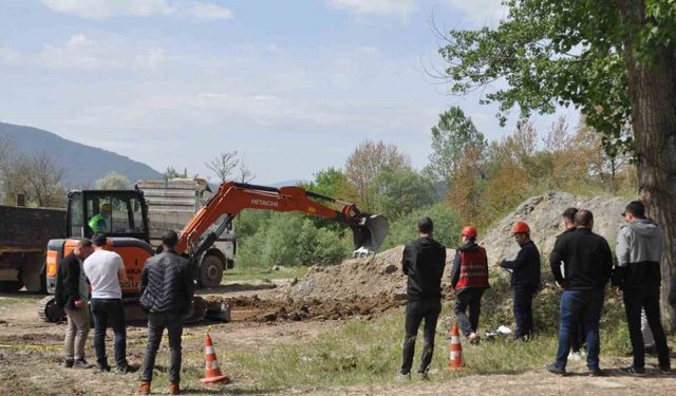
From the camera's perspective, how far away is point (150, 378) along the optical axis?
32.8ft

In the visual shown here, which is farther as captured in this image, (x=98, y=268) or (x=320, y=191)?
(x=320, y=191)

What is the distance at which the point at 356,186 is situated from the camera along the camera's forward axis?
7269 centimetres

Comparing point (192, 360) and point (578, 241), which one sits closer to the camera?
point (578, 241)

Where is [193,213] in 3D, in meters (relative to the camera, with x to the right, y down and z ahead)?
(-4.65, 0.51, 29.06)

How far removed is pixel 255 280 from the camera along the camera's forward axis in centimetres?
3169

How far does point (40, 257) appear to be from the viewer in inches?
990

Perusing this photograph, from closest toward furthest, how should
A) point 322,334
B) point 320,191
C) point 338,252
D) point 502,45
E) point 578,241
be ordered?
1. point 578,241
2. point 322,334
3. point 502,45
4. point 338,252
5. point 320,191

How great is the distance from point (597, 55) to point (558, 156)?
38868 millimetres

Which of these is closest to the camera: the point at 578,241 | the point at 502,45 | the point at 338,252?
the point at 578,241

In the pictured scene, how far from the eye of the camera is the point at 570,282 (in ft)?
32.3

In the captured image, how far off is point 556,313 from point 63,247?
909 cm

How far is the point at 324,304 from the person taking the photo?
20.3 metres

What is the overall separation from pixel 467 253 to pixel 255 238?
33.5 m

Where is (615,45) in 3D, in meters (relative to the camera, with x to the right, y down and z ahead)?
(3.80, -2.08, 12.35)

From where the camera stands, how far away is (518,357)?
11195 mm

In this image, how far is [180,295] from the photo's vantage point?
994 cm

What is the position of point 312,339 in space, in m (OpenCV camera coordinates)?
(-0.44, 2.39, 15.23)

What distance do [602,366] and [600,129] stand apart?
5.09 m

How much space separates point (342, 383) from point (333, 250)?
30.3 m

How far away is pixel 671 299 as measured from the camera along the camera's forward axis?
10.3 m

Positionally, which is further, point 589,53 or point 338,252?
point 338,252

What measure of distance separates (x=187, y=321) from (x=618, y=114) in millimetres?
8973
